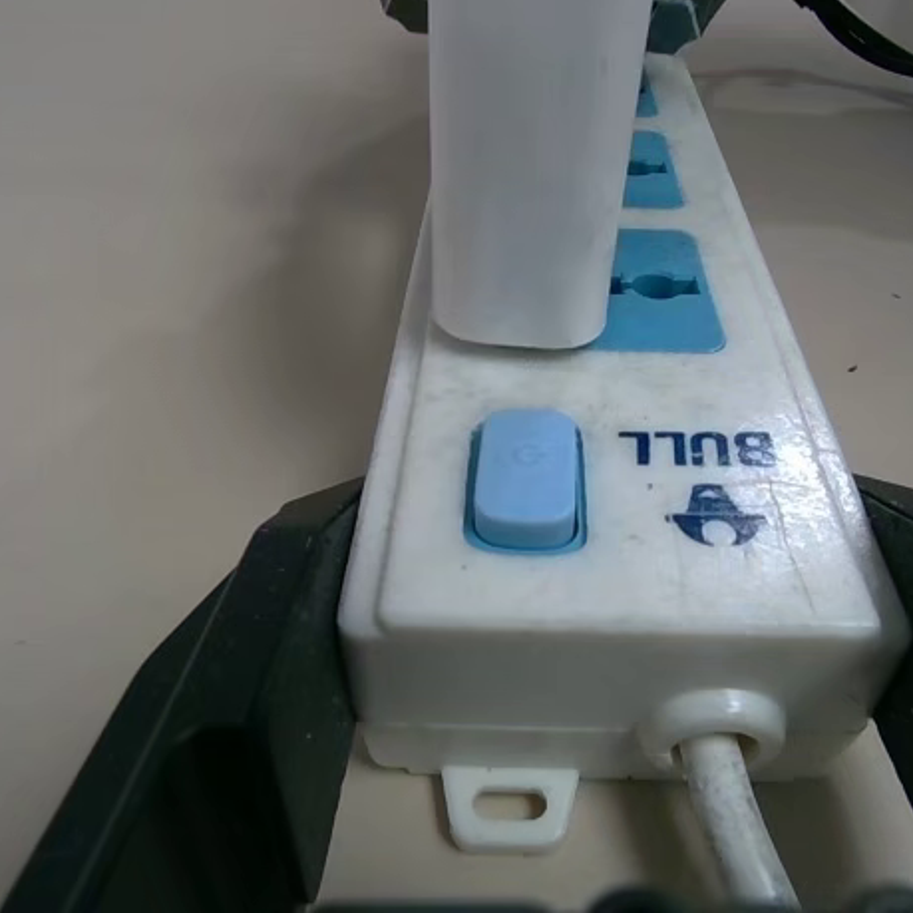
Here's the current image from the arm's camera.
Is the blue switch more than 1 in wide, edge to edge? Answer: no
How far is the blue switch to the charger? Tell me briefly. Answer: Somewhere around 1.4 in.
